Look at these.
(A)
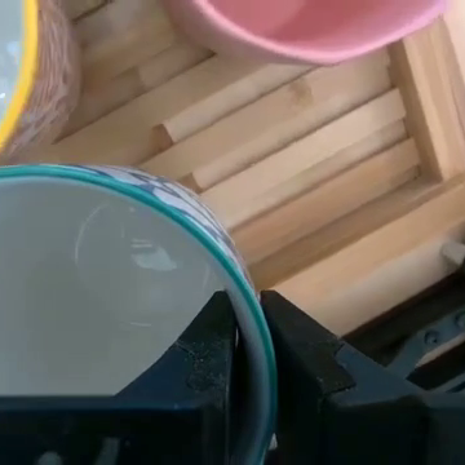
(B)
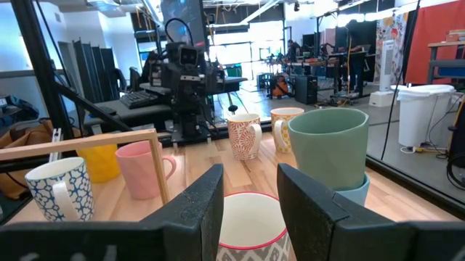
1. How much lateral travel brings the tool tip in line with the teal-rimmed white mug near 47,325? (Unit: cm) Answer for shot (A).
About 6.0 centimeters to the left.
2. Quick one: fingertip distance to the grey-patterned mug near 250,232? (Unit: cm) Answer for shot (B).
Distance is 11.9 centimeters.
